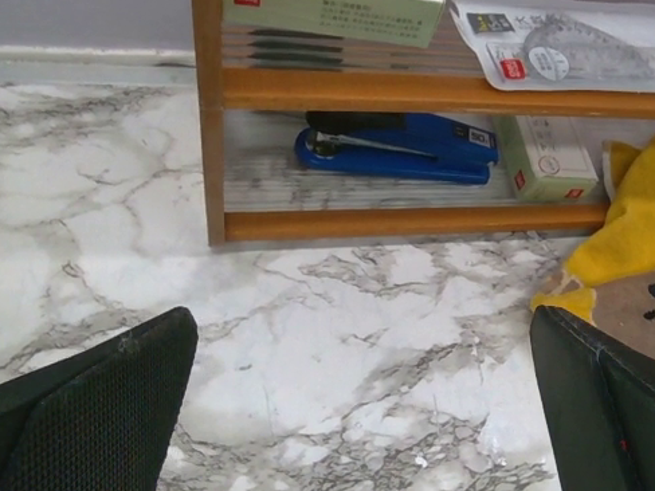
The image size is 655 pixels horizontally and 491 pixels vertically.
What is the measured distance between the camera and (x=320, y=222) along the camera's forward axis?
0.41 m

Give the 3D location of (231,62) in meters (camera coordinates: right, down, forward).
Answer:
(-0.045, -0.088, 0.286)

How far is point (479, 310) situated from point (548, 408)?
295mm

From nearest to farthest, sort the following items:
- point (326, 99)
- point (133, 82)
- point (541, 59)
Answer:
point (326, 99), point (541, 59), point (133, 82)

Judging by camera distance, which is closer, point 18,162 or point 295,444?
point 295,444

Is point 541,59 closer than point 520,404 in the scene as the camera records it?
Yes

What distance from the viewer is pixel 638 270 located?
1.376 feet

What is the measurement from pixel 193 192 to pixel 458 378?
0.23 m

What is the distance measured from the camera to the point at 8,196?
16.15 inches

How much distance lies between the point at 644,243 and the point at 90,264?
0.40 metres

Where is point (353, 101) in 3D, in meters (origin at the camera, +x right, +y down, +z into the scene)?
(0.014, -0.071, 0.287)

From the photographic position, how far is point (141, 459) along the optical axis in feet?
0.40

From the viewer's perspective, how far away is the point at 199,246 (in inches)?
16.27

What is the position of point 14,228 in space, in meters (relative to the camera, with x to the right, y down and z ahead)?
(-0.202, -0.011, 0.401)

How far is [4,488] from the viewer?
80 mm

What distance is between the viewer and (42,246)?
39.8 cm

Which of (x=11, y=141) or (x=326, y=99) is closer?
(x=326, y=99)

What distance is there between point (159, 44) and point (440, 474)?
39.2 cm

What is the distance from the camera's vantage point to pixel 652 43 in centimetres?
34.8

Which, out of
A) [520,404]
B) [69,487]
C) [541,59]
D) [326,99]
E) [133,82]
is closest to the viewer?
[69,487]

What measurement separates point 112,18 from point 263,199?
184 millimetres

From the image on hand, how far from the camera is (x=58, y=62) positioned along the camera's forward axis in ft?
1.54

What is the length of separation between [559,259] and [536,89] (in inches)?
7.53
